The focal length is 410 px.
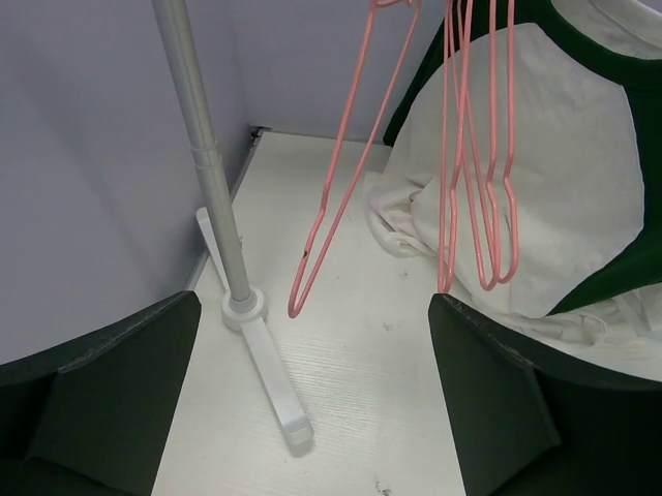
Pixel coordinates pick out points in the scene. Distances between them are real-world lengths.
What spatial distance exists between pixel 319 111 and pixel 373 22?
0.608 feet

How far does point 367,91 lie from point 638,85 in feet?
1.41

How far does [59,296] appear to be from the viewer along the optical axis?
36.1 cm

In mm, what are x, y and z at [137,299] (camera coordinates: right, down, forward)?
(-228, 54, 482)

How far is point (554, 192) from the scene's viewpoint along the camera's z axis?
48.9 cm

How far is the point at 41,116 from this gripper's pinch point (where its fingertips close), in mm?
310

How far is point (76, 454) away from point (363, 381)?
0.43m

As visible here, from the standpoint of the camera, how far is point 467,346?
0.11 meters

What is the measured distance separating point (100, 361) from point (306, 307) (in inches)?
18.18

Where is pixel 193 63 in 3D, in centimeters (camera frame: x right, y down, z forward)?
(-8.8, -12.6, 26.5)

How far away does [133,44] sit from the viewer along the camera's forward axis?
0.42m

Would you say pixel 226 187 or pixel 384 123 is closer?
pixel 226 187

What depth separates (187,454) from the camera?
43.8 cm

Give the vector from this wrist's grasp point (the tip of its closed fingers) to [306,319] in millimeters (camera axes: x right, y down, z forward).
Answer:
(-21, 70, 385)

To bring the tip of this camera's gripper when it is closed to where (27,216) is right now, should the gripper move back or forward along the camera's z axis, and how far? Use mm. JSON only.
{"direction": "forward", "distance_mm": 170}

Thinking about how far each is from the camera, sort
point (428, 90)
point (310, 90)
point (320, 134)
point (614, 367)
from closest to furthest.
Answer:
1. point (614, 367)
2. point (428, 90)
3. point (310, 90)
4. point (320, 134)

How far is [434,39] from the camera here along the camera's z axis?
0.55 meters

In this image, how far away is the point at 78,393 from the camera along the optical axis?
0.08m

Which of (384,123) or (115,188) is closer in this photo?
(115,188)

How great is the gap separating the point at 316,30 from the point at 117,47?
1.116 ft

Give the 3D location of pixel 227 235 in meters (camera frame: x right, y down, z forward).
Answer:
(-0.099, -0.019, 0.403)

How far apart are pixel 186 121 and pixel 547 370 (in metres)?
0.29

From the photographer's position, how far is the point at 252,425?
0.46 meters

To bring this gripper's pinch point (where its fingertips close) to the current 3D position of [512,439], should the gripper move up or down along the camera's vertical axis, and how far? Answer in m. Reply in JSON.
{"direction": "down", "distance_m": 0.021}

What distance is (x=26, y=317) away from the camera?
0.33m

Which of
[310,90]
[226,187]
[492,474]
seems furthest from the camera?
[310,90]

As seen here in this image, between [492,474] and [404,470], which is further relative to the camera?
[404,470]
